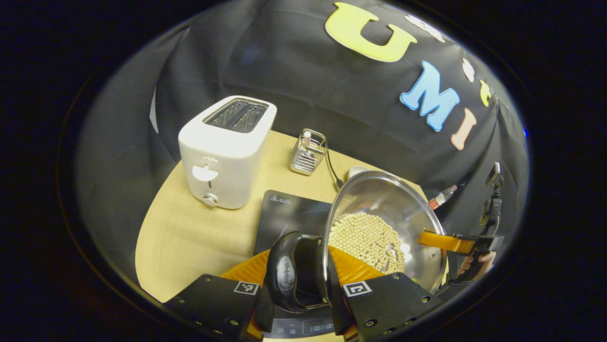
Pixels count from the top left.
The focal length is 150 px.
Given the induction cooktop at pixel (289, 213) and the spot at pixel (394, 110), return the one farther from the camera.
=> the spot at pixel (394, 110)
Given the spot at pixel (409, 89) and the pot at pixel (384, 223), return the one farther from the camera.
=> the spot at pixel (409, 89)
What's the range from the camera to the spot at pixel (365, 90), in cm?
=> 43.0 cm
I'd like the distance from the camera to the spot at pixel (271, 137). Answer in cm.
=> 51.7 cm
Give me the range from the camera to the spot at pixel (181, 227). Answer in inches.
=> 7.8 in
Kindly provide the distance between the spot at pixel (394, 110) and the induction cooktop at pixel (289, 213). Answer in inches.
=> 23.0 in
